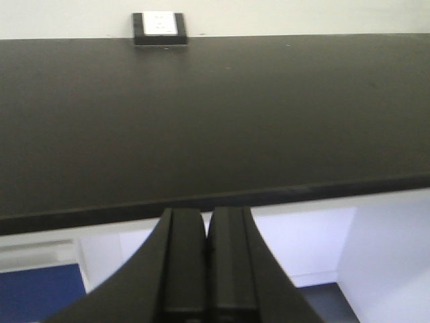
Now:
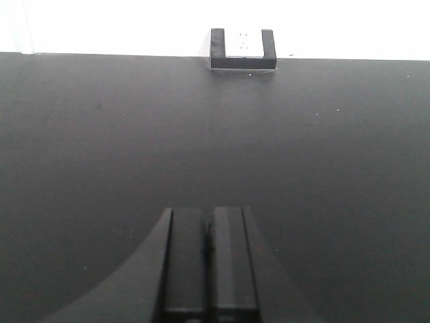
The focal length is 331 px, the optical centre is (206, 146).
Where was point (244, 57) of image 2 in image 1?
[161, 35]
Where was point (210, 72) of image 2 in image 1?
[135, 48]
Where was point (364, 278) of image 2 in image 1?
[222, 146]
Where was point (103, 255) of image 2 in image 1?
[52, 150]
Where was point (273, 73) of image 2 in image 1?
[186, 47]
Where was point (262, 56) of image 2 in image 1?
[176, 33]
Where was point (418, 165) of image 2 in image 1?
[275, 94]
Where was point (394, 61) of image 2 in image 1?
[281, 35]
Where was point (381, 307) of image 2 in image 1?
[228, 156]
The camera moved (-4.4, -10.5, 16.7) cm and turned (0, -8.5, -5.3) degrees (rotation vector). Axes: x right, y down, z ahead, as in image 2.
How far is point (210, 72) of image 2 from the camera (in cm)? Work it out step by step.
Match in image 1: (135, 48)
Lens distortion: small
Corrected for the turn = (135, 48) rotated by (0, 8.5, 5.3) degrees = (194, 46)
Shift in y = 46 - 72 = -26 px
Pixels from centre = 46 - 146 = -100 px
Depth = (focal length * move down - pixels from centre * move ahead) / shift = (331 * (-10.5) - (-100) * 16.7) / (-26) = (-3475.5 - (-1670)) / (-26) = -1805.5 / (-26) = 69.4 cm
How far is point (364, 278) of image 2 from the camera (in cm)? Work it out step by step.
Match in image 1: (222, 146)
Lens distortion: small
Corrected for the turn = (222, 146) rotated by (0, 8.5, 5.3) degrees = (272, 150)
Shift in y = 150 - 278 = -128 px
Pixels from centre = 150 - 146 = 4 px
Depth = (focal length * move down - pixels from centre * move ahead) / shift = (331 * (-10.5) - 4 * 16.7) / (-128) = (-3475.5 - 66.8) / (-128) = -3542.3 / (-128) = 27.7 cm
